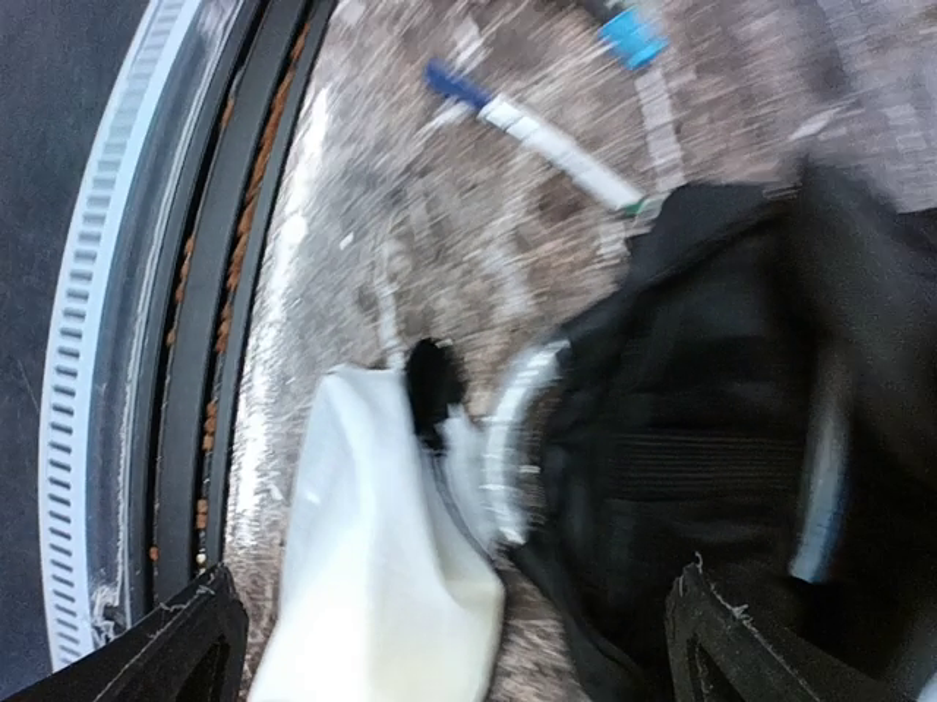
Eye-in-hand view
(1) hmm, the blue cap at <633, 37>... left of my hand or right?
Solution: right
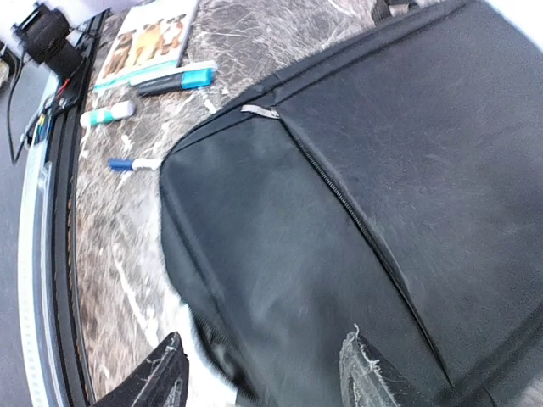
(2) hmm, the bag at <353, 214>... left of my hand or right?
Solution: right
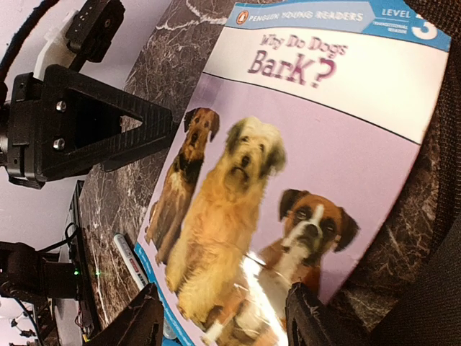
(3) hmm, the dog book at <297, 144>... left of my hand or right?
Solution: right
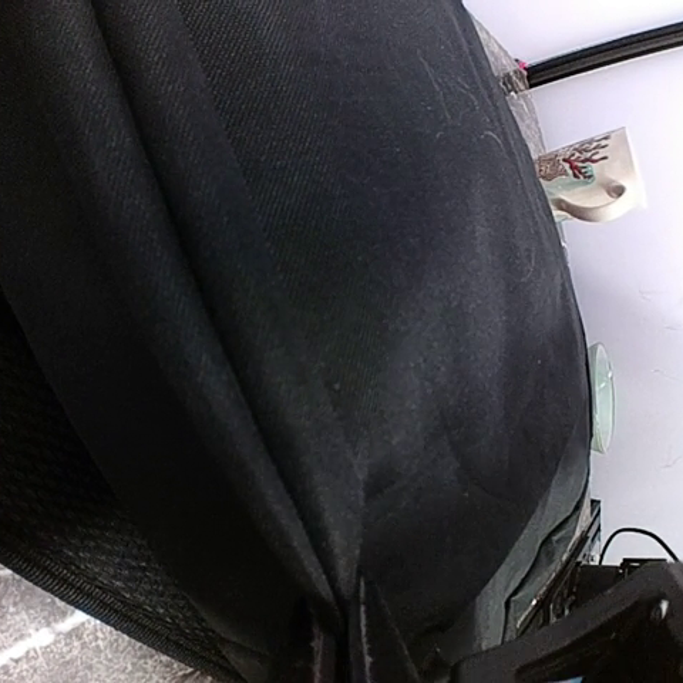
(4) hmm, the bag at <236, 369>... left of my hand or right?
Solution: left
